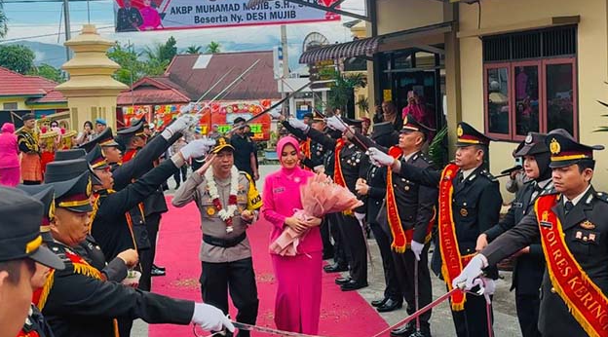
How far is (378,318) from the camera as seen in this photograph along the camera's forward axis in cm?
840

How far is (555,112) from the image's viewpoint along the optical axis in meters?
10.5

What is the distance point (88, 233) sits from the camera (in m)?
4.20

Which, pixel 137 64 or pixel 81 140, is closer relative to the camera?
pixel 81 140

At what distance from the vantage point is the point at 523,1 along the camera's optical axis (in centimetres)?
1082

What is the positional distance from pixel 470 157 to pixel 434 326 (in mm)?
2161

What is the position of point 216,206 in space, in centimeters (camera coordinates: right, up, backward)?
(-75, -33, -719)

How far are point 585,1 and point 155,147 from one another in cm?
588

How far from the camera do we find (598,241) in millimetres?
4734

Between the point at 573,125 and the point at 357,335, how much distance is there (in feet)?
13.4

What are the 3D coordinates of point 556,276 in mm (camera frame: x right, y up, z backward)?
(1451, -618, -4889)

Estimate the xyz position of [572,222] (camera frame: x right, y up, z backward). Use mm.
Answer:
(1529, -308, -4850)

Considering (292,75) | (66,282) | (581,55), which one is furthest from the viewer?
(292,75)

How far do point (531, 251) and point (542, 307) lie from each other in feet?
2.16

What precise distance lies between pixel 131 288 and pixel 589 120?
7249mm

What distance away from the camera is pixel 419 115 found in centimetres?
1470

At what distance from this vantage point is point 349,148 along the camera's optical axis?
1040 centimetres

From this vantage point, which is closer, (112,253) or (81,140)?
(112,253)

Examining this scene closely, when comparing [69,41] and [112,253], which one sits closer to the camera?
[112,253]

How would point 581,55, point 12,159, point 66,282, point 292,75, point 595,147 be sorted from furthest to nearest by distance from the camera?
point 292,75 > point 12,159 > point 581,55 > point 595,147 > point 66,282

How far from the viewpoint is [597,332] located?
475cm

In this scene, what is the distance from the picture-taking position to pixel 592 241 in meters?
4.75

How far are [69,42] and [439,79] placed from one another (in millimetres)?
9116
